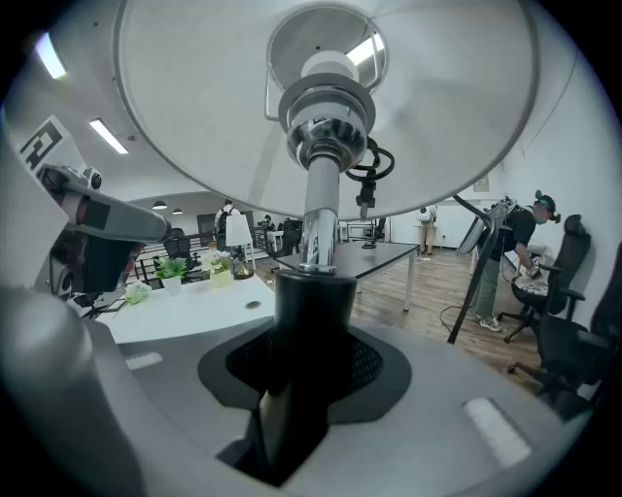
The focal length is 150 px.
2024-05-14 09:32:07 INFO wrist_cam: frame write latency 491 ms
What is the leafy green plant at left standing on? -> A white table
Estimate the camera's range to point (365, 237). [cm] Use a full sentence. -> Point (365, 237) has a depth from the camera of 496.6 cm.
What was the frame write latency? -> The frame write latency was 491 ms.
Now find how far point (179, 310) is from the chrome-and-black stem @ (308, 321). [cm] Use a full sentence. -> In the real scene, the chrome-and-black stem @ (308, 321) and point (179, 310) are separated by 71.4 cm, point to point.
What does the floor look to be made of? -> Wood planks
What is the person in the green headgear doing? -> Leaning over a chair, handling something
